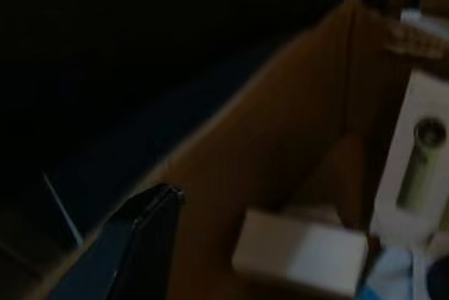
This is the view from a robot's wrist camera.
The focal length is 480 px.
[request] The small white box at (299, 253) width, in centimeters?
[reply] 4.7 centimeters.
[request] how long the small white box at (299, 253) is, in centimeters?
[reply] 9.4 centimeters.
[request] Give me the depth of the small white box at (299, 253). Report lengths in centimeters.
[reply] 35.7 centimeters.
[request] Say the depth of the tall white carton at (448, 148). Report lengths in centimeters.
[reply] 34.6 centimeters.
